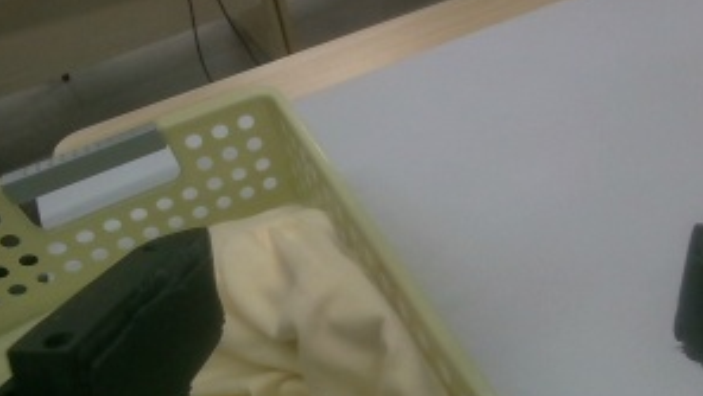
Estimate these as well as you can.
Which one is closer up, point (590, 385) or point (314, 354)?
point (314, 354)
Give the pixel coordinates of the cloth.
(331, 347)
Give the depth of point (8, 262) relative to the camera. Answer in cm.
approximately 28.1 cm
